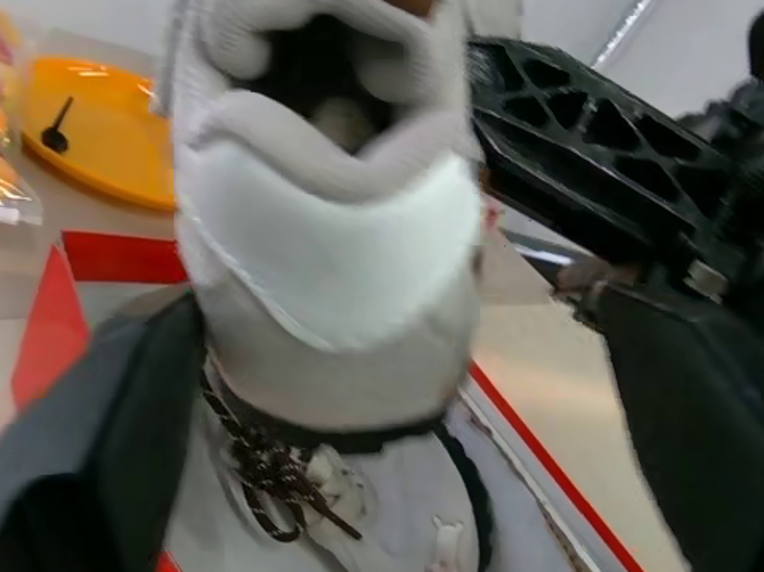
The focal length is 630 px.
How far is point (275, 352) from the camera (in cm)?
9.1
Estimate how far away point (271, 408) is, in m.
0.10
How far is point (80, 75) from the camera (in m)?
0.47
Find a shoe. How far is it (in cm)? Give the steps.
Location: (311, 86)
Edge pixels: (179, 240), (477, 255)
Size in pixels = sqrt((477 - 179)**2 + (255 - 240)**2) = 298 px
True size ~ 4.3 cm
Depth = focal length * true size / size in pixels = 630 * 4.3 / 298 = 9.1 cm
